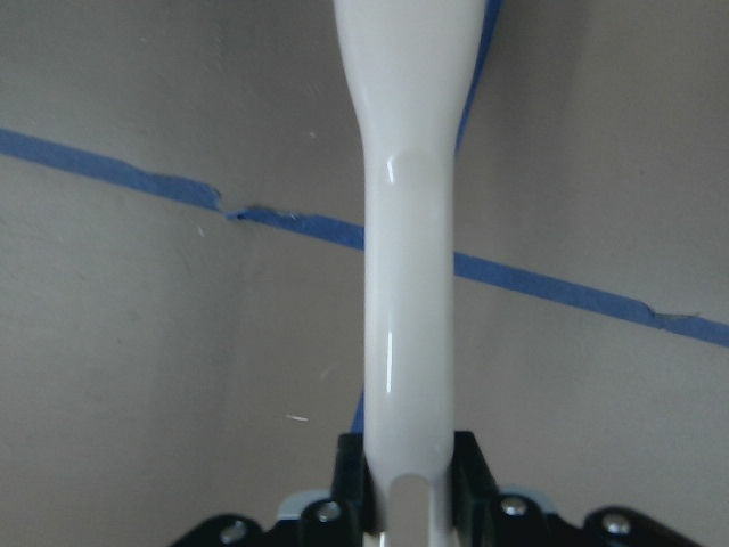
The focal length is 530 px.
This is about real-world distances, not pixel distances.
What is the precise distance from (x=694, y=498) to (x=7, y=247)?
0.336 m

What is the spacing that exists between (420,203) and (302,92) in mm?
95

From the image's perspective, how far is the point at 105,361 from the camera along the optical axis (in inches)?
9.22

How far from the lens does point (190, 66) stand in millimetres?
199

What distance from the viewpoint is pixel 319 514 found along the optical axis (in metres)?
0.111

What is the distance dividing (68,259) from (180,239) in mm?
48

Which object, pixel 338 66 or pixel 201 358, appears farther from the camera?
pixel 201 358

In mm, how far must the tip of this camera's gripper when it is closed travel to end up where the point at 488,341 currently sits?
88

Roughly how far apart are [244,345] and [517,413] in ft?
0.420

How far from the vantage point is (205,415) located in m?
0.242

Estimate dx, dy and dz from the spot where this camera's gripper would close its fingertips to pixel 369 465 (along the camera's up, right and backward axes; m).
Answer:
(0.009, -0.011, 0.022)

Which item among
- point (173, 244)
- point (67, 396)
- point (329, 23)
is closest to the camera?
point (329, 23)

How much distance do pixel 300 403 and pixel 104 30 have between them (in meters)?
0.171

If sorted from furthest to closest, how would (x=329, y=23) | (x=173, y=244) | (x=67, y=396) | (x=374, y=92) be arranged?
1. (x=67, y=396)
2. (x=173, y=244)
3. (x=329, y=23)
4. (x=374, y=92)

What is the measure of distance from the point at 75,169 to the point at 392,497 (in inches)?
6.87

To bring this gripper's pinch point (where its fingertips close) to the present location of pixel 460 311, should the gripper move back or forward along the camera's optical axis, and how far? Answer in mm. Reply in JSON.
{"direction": "forward", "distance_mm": 68}

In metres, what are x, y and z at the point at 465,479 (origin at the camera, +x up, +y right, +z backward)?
(-0.052, 0.023, -0.131)

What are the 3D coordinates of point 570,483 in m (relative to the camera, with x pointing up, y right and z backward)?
(-0.103, 0.096, -0.254)

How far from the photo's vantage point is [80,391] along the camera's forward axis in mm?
238

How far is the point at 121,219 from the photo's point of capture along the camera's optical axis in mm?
216

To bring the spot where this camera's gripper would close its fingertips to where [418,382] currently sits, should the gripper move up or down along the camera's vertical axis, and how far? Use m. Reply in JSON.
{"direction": "up", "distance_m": 0.032}

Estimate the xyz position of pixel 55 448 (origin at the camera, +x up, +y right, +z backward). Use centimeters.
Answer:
(-8.4, -14.9, -24.7)

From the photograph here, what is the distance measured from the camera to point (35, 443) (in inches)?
9.69

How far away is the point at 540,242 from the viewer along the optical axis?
0.718 ft

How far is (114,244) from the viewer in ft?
0.717

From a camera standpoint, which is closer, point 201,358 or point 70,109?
point 70,109
